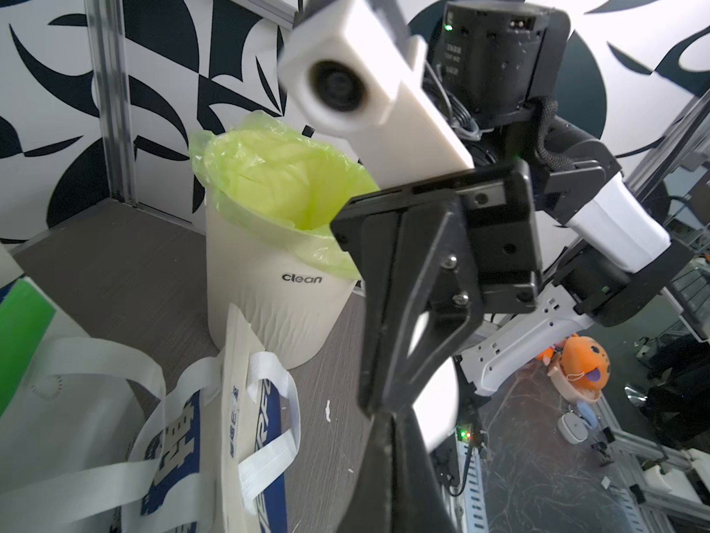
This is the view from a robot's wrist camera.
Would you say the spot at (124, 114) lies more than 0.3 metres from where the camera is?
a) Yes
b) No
a) Yes
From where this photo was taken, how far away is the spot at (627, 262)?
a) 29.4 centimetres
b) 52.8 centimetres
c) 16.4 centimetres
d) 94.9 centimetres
a) 29.4 centimetres
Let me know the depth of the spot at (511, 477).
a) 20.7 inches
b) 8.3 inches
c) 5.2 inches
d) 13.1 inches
a) 20.7 inches
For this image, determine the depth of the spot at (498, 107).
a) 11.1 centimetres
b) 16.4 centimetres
b) 16.4 centimetres
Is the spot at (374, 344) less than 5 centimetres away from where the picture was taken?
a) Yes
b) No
b) No
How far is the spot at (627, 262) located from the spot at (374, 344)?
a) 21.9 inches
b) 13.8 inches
b) 13.8 inches
